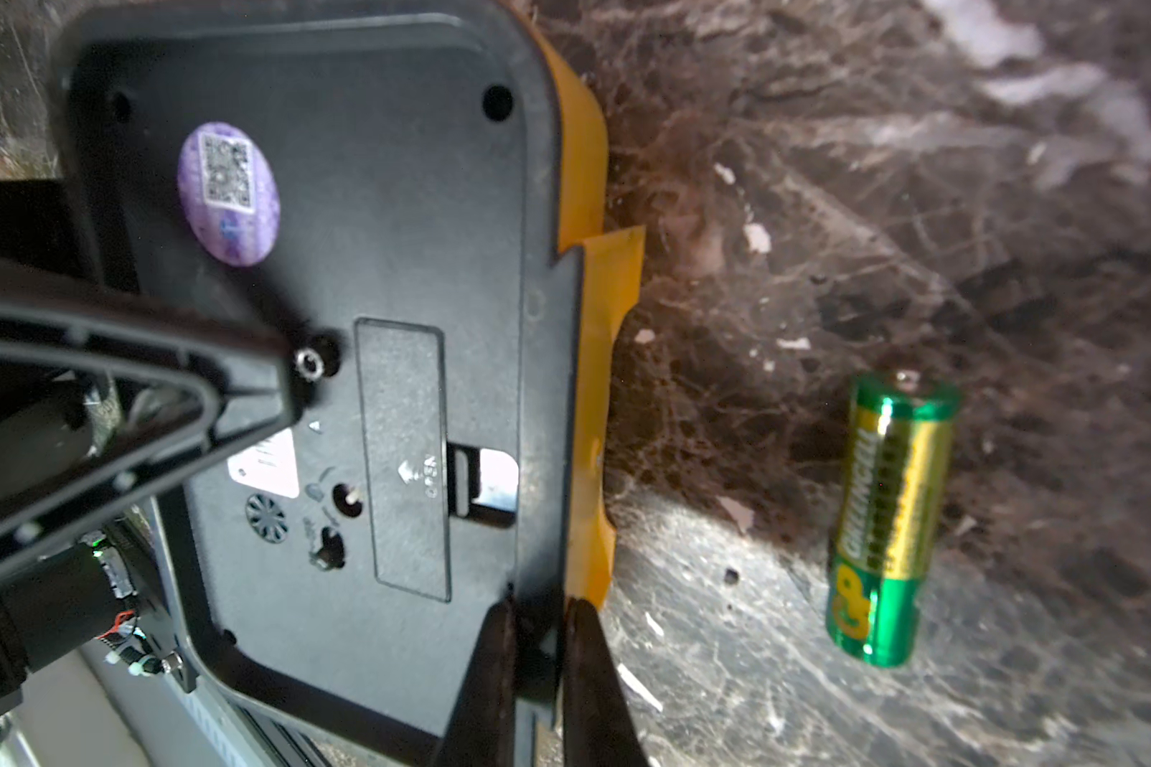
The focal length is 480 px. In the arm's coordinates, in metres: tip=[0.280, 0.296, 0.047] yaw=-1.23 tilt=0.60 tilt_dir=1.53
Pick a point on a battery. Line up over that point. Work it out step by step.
Battery: at (890, 521)
Going straight down, the gripper lands at: (536, 624)
Gap right in the picture ≈ 0.054 m
Gap up in the picture ≈ 0.027 m
Picture right, in the arm's axes = (cos(yaw), sin(yaw)) = (cos(-1.23), sin(-1.23)) = (0.334, -0.942)
Picture up, in the arm's axes = (-sin(yaw), cos(yaw)) = (0.942, 0.334)
Move = gap right × picture right + gap up × picture up = 0.054 × (0.334, -0.942) + 0.027 × (0.942, 0.334) = (0.043, -0.042) m
New position = tip + move = (0.280, 0.296) + (0.043, -0.042) = (0.323, 0.254) m
Length of the move = √(0.043² + (-0.042)²) = 0.060 m
Lined up already (within 0.02 m)? 0.060 ≥ 0.02, so no
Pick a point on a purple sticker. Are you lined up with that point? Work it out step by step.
Purple sticker: at (228, 194)
Going straight down, the gripper lands at: (536, 624)
Gap right in the picture ≈ -0.066 m
Gap up in the picture ≈ 0.077 m
Picture right, in the arm's axes = (cos(yaw), sin(yaw)) = (cos(-1.23), sin(-1.23)) = (0.334, -0.942)
Picture up, in the arm's axes = (-sin(yaw), cos(yaw)) = (0.942, 0.334)
Move = gap right × picture right + gap up × picture up = -0.066 × (0.334, -0.942) + 0.077 × (0.942, 0.334) = (0.050, 0.088) m
New position = tip + move = (0.280, 0.296) + (0.050, 0.088) = (0.330, 0.384) m
Length of the move = √(0.050² + 0.088²) = 0.101 m
Lined up (within 0.02 m)? 0.101 ≥ 0.02, so no
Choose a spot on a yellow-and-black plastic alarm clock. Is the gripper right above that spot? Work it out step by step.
Yellow-and-black plastic alarm clock: at (329, 204)
Going straight down, the gripper lands at: (536, 624)
Gap right in the picture ≈ -0.043 m
Gap up in the picture ≈ 0.075 m
Picture right, in the arm's axes = (cos(yaw), sin(yaw)) = (cos(-1.23), sin(-1.23)) = (0.334, -0.942)
Picture up, in the arm's axes = (-sin(yaw), cos(yaw)) = (0.942, 0.334)
Move = gap right × picture right + gap up × picture up = -0.043 × (0.334, -0.942) + 0.075 × (0.942, 0.334) = (0.056, 0.066) m
New position = tip + move = (0.280, 0.296) + (0.056, 0.066) = (0.336, 0.362) m
Length of the move = √(0.056² + 0.066²) = 0.087 m
Lined up (within 0.02 m)? 0.087 ≥ 0.02, so no
